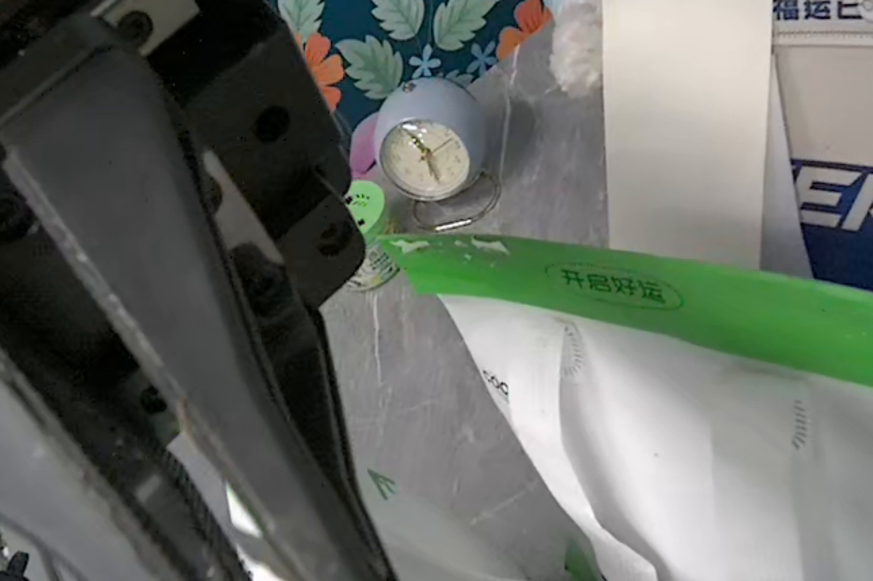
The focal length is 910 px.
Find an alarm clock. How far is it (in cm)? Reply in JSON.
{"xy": [433, 155], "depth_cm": 69.6}
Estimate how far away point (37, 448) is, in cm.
10.5
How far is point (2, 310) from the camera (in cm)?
11.8
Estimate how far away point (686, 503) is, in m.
0.300
